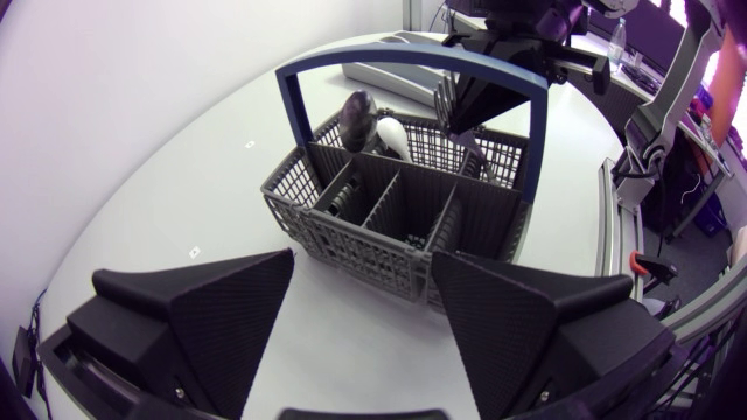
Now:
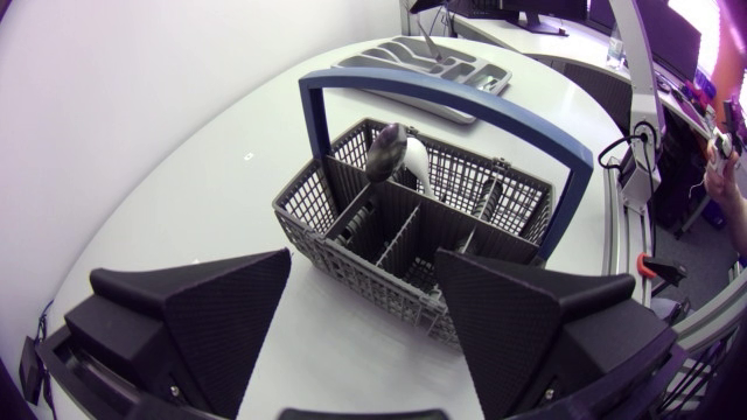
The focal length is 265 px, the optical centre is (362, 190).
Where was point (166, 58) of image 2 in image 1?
[164, 46]
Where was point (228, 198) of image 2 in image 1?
[224, 188]
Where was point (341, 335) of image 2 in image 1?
[338, 326]
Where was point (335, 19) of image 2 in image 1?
[334, 12]
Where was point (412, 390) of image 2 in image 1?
[409, 381]
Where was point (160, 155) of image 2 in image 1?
[155, 144]
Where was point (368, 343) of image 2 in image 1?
[365, 334]
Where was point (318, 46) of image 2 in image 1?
[316, 38]
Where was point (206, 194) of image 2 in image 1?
[201, 183]
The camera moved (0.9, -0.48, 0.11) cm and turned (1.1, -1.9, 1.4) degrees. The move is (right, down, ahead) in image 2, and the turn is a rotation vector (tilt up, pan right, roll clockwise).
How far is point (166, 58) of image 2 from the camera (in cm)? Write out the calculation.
In image 1: (164, 46)
Lens distortion: too large to triangulate
Depth ≈ 44.8 cm
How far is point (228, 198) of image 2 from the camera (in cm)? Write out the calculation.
In image 1: (224, 188)
Lens distortion: too large to triangulate
Depth ≈ 40.9 cm
